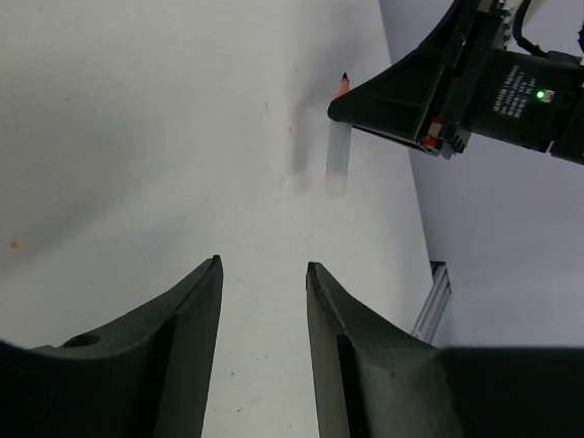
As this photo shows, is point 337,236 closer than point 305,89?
No

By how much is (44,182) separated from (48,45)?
0.069m

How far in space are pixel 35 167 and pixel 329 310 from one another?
17.2 centimetres

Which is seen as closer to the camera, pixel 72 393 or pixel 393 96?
pixel 72 393

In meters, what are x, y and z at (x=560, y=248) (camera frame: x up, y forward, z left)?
(-0.045, 0.620, -0.412)

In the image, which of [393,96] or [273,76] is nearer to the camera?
[393,96]

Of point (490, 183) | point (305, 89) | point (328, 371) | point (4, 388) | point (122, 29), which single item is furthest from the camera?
point (490, 183)

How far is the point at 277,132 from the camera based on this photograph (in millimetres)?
348

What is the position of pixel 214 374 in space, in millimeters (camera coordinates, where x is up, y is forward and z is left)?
(-113, 288, 57)

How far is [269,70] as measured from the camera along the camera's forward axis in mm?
339

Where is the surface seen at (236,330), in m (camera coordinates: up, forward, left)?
(-0.086, 0.307, 0.043)

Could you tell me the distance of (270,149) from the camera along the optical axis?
1.116ft

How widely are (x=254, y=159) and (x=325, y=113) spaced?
0.409 ft

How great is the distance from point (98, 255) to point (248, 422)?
0.189 meters

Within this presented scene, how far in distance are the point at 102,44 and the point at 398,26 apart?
47.4cm

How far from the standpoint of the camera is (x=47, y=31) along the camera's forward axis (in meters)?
0.196

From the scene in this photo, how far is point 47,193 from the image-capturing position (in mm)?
196

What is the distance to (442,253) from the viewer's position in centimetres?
73.3

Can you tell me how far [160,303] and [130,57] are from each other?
19.0 centimetres

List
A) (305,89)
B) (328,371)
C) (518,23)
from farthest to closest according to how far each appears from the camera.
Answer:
1. (305,89)
2. (518,23)
3. (328,371)

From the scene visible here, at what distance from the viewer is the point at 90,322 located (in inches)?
8.44

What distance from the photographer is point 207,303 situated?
11.6 centimetres

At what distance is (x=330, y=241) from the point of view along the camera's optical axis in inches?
16.51
